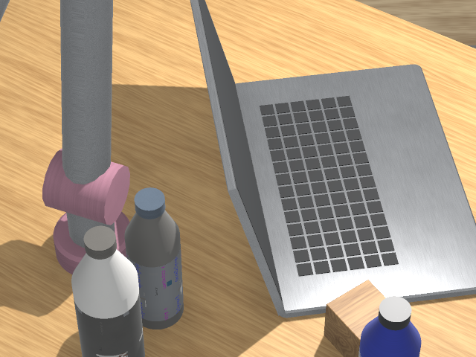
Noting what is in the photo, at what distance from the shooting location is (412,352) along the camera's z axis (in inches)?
51.23

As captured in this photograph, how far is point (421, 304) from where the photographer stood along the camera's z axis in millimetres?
1489

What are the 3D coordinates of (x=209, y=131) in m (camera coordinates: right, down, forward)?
(-0.034, -0.057, 1.661)

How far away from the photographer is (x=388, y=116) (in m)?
1.660

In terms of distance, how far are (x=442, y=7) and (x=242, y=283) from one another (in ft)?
3.743

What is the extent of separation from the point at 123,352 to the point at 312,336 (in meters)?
0.211

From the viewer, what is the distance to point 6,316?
1478mm

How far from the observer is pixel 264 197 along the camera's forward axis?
5.166ft

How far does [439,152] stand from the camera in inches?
63.80

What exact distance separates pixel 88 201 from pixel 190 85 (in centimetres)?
33.5

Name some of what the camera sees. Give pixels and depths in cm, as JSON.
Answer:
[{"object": "laptop", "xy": [341, 181], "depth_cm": 158.9}]

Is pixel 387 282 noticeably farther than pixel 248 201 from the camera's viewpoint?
Yes

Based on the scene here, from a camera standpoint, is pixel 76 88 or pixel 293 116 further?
pixel 293 116

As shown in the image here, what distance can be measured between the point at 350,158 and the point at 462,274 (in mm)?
204

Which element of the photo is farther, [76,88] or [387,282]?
[387,282]

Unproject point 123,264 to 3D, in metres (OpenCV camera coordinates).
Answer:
(-0.109, 0.082, 1.311)

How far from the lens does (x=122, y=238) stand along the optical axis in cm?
150.5

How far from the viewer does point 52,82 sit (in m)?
1.717
